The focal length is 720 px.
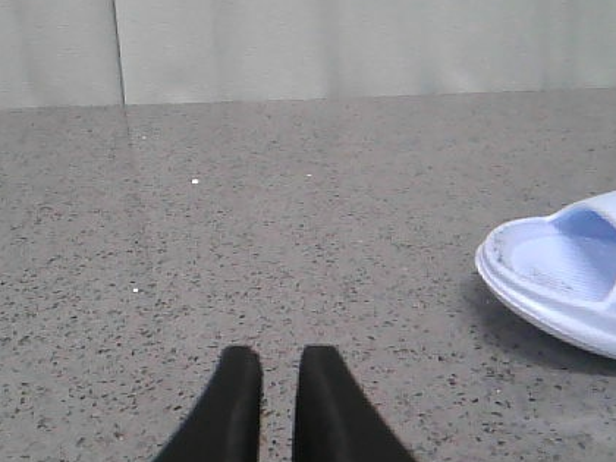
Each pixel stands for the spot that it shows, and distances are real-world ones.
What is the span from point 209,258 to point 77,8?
1.056ft

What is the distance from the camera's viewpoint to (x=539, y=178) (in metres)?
0.443

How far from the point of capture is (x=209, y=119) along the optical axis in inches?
22.43

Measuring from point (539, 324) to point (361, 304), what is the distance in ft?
0.254

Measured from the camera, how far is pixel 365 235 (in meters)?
0.378

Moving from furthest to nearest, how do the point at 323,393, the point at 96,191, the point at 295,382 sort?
the point at 96,191 → the point at 295,382 → the point at 323,393

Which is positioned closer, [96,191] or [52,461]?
[52,461]

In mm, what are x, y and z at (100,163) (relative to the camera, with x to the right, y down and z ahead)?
(-142, -46, 487)

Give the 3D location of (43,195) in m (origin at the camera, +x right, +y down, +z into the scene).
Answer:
(-0.162, -0.022, 0.437)

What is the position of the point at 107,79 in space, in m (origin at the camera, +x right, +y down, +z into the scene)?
(-0.170, -0.128, 0.602)

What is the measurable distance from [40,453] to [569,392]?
18.1cm

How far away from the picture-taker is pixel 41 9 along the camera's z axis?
0.573m

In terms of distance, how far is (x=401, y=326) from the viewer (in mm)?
301

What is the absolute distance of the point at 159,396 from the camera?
0.263m

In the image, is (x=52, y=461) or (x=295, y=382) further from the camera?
(x=295, y=382)

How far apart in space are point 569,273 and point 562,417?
7.3cm

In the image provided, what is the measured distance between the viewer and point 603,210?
29.7 cm

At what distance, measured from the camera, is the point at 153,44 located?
58.7cm

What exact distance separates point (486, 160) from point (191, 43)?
0.265 metres

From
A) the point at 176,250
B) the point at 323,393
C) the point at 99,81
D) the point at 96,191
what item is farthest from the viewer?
the point at 99,81

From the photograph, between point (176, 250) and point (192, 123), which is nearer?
point (176, 250)

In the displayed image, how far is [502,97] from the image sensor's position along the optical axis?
1.972ft

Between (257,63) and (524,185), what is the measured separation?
26.6 cm
